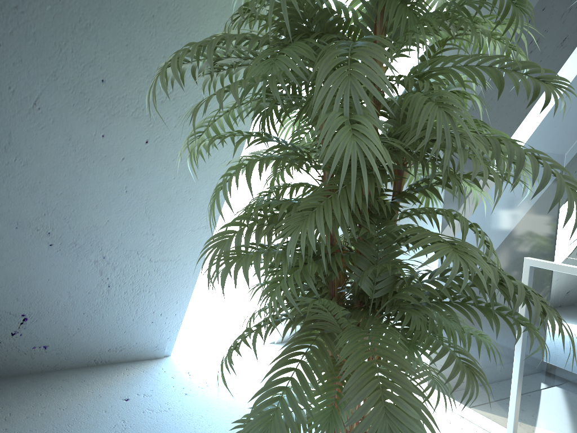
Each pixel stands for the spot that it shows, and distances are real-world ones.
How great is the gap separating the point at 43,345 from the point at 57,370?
26 cm

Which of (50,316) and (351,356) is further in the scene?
(50,316)

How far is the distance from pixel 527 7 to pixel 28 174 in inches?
66.8

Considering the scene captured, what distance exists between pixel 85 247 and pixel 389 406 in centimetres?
171

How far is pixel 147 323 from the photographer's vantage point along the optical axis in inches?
107

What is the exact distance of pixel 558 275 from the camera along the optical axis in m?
2.05

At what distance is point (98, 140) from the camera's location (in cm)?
185

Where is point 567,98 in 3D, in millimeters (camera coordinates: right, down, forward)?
(1132, -477, 2030)

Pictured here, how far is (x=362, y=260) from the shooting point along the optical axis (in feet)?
3.93

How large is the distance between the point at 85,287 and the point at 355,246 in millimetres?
1630

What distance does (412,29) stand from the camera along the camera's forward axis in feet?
3.65

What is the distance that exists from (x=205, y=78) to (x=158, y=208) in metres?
1.01

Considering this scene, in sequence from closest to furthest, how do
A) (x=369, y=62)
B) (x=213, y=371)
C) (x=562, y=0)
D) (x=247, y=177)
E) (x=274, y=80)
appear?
(x=369, y=62), (x=274, y=80), (x=247, y=177), (x=562, y=0), (x=213, y=371)

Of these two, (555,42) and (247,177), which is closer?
(247,177)

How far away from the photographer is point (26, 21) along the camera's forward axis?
58.9 inches

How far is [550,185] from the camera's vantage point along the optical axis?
2088mm

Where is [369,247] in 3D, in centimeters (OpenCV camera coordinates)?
(20, 8, 121)

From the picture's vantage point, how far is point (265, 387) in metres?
1.13

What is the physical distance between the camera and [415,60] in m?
2.17

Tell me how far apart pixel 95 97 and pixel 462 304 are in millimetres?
1372

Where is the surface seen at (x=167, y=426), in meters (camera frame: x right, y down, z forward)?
(-0.53, 0.93, 2.21)

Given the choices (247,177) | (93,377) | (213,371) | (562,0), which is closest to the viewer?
(247,177)

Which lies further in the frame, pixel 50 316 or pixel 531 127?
pixel 50 316
